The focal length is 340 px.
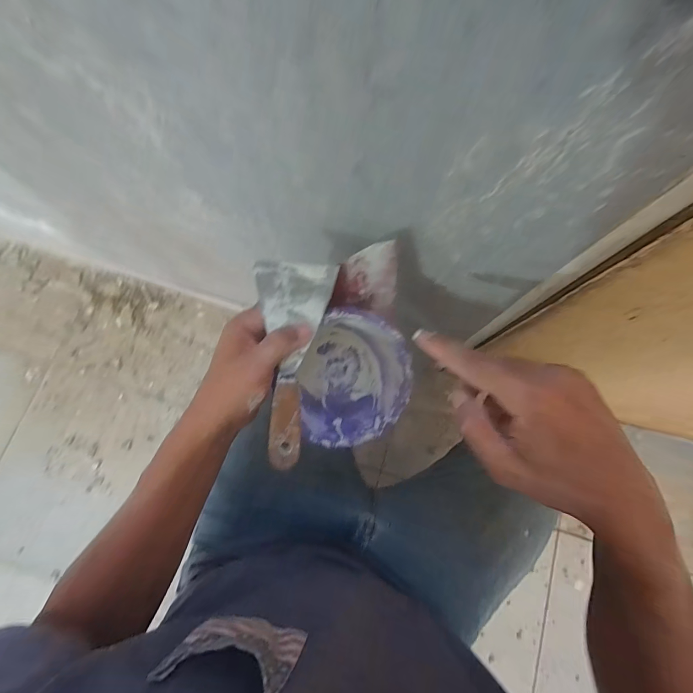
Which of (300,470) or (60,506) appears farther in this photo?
(60,506)

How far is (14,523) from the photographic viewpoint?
71.3 cm

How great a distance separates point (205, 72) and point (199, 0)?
0.043 m

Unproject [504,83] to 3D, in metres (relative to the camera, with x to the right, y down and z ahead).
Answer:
(0.083, -0.137, 0.182)

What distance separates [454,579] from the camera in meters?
0.431

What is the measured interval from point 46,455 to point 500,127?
99.7 cm

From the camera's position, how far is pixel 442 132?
0.721 ft

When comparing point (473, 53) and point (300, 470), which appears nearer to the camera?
point (473, 53)

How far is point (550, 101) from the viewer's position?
0.596 feet

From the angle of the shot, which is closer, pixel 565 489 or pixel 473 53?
pixel 473 53

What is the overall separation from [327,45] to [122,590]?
0.435 metres

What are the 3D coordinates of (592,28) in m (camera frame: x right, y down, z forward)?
(0.106, -0.137, 0.150)

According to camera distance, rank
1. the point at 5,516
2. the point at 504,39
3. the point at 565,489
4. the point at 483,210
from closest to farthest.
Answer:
the point at 504,39, the point at 565,489, the point at 483,210, the point at 5,516

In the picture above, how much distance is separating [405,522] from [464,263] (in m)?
0.351

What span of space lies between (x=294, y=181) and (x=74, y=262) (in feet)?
2.649

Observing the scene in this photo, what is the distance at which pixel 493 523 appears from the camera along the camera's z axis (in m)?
0.452

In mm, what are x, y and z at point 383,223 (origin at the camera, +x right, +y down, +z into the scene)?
(35, -114, 322)

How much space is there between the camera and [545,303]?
1.301 feet

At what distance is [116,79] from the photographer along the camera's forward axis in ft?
0.862

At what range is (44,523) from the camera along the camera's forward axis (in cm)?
71.2

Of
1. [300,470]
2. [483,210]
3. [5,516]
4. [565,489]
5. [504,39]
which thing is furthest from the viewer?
[5,516]

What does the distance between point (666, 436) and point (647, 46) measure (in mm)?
931

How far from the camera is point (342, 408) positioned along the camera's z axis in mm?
373
